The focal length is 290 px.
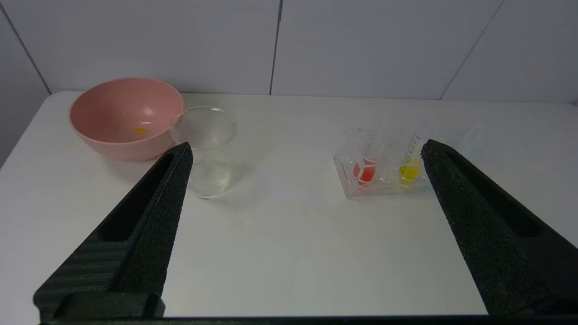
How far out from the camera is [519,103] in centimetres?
71.9

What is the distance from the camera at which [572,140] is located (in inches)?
25.28

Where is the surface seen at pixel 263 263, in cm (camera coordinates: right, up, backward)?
(-2.9, -13.4, -37.6)

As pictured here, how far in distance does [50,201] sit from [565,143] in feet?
3.185

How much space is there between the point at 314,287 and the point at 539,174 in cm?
50.7

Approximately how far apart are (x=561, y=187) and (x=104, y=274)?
73.0 cm

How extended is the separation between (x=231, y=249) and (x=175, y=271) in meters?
0.073

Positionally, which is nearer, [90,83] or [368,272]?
[368,272]

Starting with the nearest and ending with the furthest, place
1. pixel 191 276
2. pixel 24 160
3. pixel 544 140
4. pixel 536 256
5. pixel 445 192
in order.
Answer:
pixel 536 256 < pixel 445 192 < pixel 191 276 < pixel 24 160 < pixel 544 140

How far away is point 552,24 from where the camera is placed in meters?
0.565

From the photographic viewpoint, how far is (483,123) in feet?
2.111

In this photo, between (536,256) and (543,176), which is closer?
(536,256)

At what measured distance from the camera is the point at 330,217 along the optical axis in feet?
1.431

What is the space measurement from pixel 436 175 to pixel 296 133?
448 millimetres

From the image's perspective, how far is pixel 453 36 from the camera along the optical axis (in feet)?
1.839

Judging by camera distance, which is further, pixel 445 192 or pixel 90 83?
pixel 90 83

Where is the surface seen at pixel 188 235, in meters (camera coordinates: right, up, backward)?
(-0.131, -0.100, -0.389)

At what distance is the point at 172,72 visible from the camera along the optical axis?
1.733 ft

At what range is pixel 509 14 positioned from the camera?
1.757 feet

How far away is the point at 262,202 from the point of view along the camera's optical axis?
1.438ft

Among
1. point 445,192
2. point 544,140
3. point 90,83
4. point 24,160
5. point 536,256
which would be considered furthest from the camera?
point 544,140

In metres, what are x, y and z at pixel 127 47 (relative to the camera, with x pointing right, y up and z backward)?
(-0.263, 0.187, -0.478)

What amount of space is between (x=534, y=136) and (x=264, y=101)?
596 millimetres
